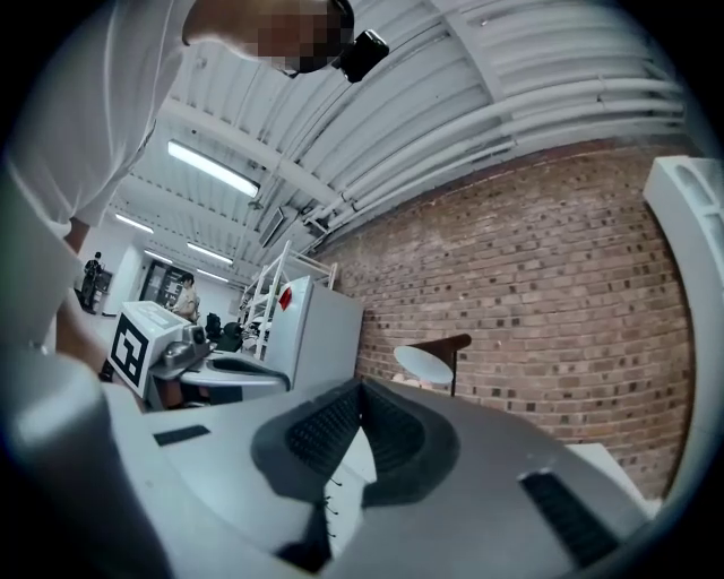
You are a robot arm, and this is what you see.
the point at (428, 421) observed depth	2 in
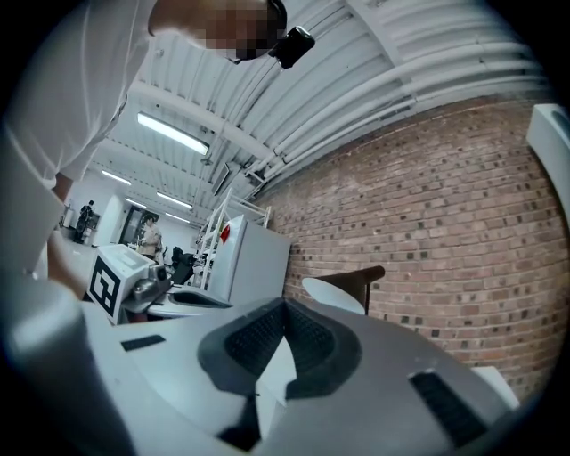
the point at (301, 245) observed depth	52 in
